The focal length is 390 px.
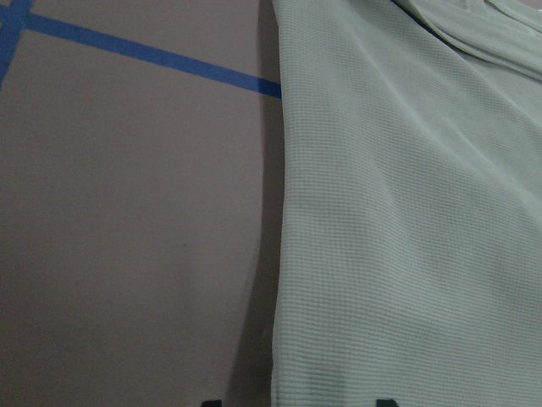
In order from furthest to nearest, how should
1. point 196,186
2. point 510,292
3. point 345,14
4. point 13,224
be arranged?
1. point 345,14
2. point 510,292
3. point 196,186
4. point 13,224

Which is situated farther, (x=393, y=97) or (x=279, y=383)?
(x=393, y=97)

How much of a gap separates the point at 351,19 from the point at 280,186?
0.138 metres

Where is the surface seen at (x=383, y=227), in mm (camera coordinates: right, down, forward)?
(61, 12, 214)

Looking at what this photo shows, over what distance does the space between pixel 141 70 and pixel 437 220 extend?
0.187 metres

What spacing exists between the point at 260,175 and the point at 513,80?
9.15 inches

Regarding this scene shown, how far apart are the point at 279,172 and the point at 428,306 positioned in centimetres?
10.8

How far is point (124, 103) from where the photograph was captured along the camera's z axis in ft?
0.657

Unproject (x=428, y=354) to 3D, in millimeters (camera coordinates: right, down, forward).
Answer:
(82, 77, 205)

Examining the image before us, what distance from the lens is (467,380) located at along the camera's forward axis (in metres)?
0.211

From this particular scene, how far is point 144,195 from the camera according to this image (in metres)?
0.190

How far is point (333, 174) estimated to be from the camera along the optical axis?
0.698ft

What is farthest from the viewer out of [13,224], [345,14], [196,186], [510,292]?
[345,14]

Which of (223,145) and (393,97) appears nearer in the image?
(223,145)

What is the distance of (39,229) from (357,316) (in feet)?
0.495

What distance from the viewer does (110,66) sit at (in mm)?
204

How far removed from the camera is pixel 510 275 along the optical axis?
0.797ft

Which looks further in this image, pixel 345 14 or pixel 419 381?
pixel 345 14

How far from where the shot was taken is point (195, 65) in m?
0.220

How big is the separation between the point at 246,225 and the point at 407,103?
0.141m

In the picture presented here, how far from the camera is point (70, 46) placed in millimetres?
200

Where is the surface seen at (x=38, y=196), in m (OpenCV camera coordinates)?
(-0.104, -0.004, 0.175)

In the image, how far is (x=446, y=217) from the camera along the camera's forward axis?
0.237 m
